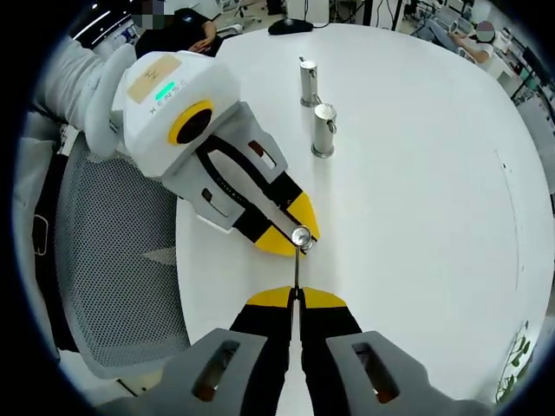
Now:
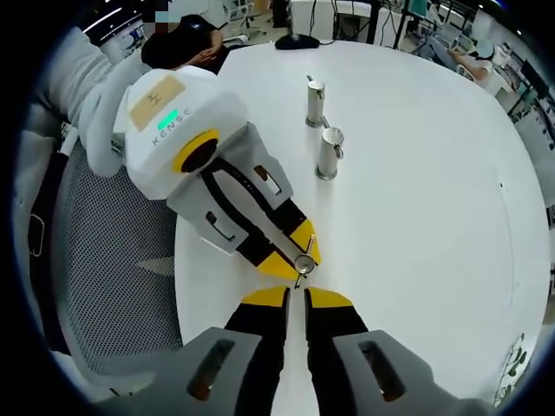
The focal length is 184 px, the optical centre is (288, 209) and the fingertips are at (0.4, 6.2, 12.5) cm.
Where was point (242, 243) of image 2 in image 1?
[238, 219]
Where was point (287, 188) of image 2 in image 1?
[281, 161]
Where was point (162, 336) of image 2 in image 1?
[166, 325]
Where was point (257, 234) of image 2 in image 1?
[254, 210]
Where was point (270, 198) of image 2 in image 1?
[265, 173]
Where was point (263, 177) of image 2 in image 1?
[258, 153]
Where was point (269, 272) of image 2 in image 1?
[267, 249]
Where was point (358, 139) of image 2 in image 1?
[354, 117]
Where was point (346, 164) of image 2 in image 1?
[343, 142]
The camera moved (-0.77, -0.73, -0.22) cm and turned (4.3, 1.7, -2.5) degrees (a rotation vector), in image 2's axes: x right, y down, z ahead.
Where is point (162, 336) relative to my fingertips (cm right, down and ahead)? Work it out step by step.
In image 1: (166, 325)
Lens distortion: too large to triangulate
Estimated depth ≈ 14.6 cm
Right of the camera ≈ -15.9 cm
Down from the camera ≈ 16.1 cm
From the fingertips = (right, down, depth) - fingertips = (-15.9, 16.1, 14.6) - (0.4, 6.2, 12.5) = (-16.3, 9.9, 2.1) cm
Between the fingers? no
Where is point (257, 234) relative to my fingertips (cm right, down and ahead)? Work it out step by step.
In image 1: (254, 210)
Lens distortion: too large to triangulate
Estimated depth ≈ 13.5 cm
Right of the camera = (x - centre x) * depth / focal length = (257 - 288) * 13.5 / 184 = -2.3 cm
Down from the camera = (y - centre y) * depth / focal length = (234 - 209) * 13.5 / 184 = 1.8 cm
From the fingertips = (right, down, depth) - fingertips = (-2.3, 1.8, 13.5) - (0.4, 6.2, 12.5) = (-2.7, -4.4, 1.0) cm
Between the fingers? no
